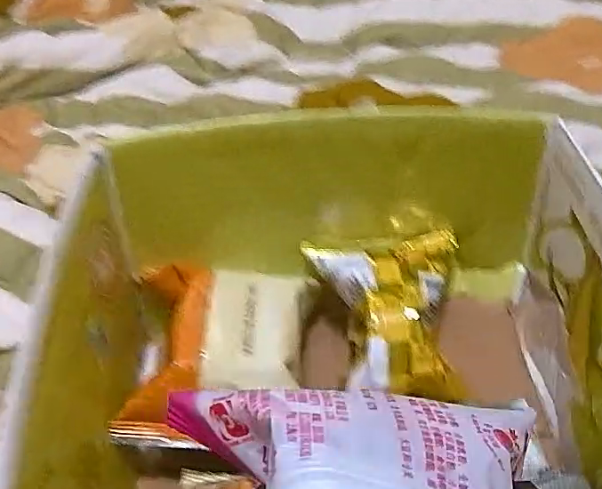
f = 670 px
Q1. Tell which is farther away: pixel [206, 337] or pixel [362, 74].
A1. Pixel [362, 74]

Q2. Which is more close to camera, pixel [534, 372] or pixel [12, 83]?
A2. Pixel [534, 372]

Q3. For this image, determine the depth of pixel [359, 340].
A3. About 331 millimetres

